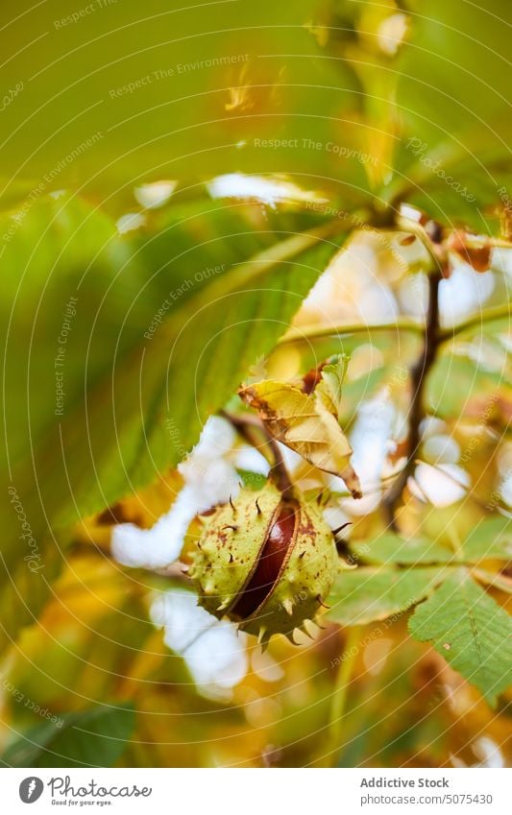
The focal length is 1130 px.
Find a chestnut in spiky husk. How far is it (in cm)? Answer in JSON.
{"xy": [265, 562], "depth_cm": 35.1}
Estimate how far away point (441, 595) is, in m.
0.405
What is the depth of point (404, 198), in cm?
41.1
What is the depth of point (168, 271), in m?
0.399
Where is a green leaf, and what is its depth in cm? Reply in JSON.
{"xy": [379, 592], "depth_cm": 40.3}
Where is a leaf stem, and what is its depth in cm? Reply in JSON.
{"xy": [417, 395], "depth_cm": 41.8}
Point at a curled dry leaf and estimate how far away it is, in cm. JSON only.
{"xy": [307, 421], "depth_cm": 38.0}
